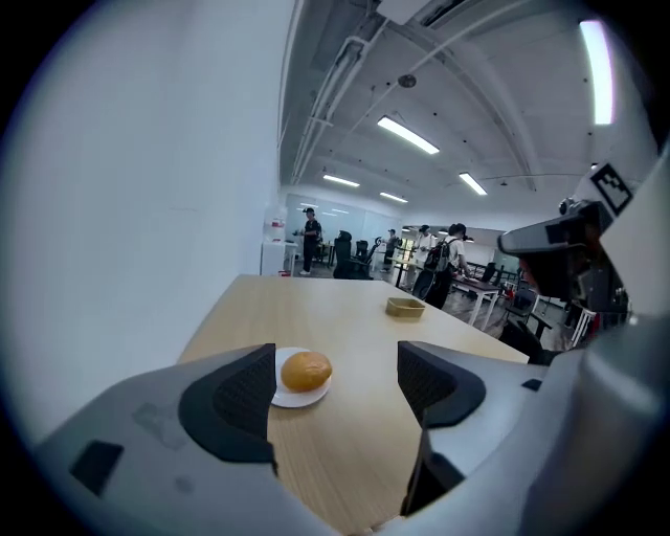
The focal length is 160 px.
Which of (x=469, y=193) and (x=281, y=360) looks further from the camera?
(x=469, y=193)

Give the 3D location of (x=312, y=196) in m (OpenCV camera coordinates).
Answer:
(-0.769, -2.354, 4.845)

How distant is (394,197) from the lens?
5.057 m

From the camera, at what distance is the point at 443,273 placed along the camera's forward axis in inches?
66.66

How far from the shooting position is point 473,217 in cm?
383.5

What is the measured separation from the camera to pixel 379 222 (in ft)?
17.399

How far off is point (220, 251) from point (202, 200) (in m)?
0.236

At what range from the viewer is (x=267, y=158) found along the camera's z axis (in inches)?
46.89

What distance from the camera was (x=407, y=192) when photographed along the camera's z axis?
5.239 meters

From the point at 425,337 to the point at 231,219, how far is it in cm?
89.3

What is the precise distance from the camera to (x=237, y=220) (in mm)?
690

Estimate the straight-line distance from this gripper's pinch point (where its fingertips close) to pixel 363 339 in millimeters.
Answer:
368

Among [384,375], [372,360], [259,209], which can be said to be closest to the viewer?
[384,375]

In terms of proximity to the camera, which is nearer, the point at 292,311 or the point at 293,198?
the point at 292,311

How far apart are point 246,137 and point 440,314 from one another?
120.8 centimetres

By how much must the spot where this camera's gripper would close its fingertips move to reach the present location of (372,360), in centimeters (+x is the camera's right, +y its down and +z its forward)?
(8.0, 17.4, 24.2)

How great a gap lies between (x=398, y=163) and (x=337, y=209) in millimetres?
2374

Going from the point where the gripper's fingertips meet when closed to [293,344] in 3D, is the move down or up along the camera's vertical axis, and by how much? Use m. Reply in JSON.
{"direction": "down", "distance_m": 0.141}

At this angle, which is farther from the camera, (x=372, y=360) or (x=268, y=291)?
(x=268, y=291)

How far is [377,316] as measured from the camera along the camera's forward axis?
0.593 m

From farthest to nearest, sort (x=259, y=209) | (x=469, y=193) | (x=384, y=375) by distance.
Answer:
1. (x=469, y=193)
2. (x=259, y=209)
3. (x=384, y=375)

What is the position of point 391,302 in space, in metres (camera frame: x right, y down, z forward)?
(0.231, 0.141, 0.638)

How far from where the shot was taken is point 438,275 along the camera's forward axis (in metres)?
1.728

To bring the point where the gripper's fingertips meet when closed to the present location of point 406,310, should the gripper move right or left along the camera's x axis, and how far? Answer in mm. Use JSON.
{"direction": "right", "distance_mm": 276}

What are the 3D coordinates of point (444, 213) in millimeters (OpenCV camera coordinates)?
(3602, -1853, 4512)

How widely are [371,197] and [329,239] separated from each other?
210.4 cm

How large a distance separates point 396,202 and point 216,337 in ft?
20.042
